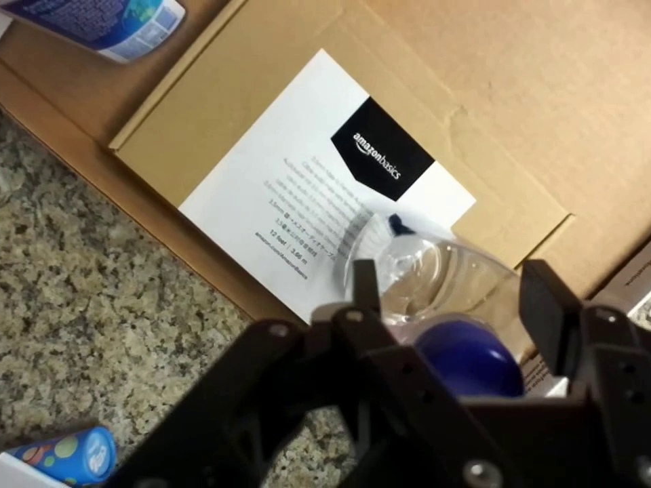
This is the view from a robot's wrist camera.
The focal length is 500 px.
Could you estimate how far the cardboard tray @ x=590, y=115 is from the camera (cm)? Format: JSON
Answer:
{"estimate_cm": 30.7}
Order the surface at x=504, y=427 and the surface at x=312, y=68 by distance to the camera: which is closest? Format: JSON
Answer:
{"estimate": "surface at x=504, y=427"}
Is the surface at x=454, y=444 more remote from the camera than the surface at x=146, y=112? Format: JSON
Answer:
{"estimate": false}
